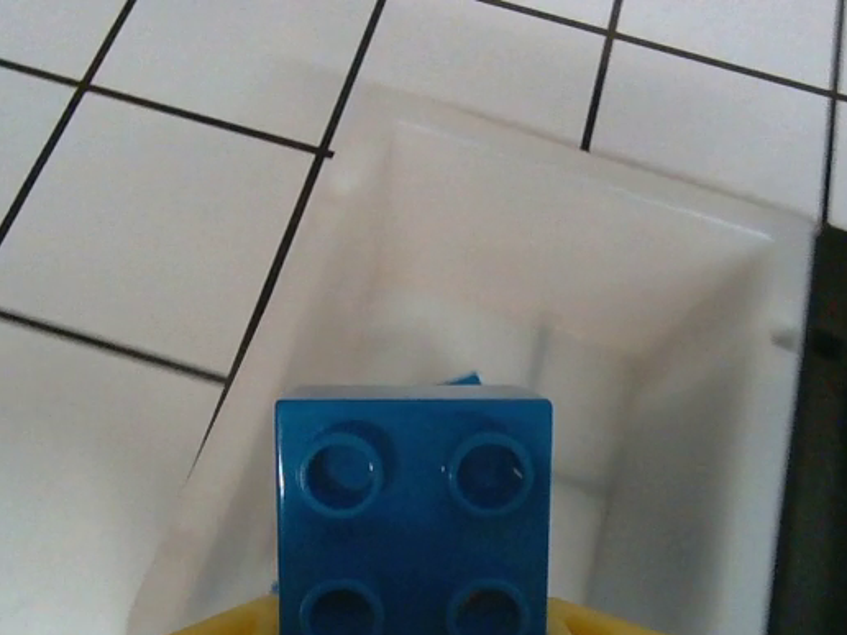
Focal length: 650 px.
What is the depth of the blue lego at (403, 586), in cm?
7.6
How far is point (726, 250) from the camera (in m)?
0.17
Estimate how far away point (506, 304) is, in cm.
22.1
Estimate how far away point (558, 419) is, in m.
0.22
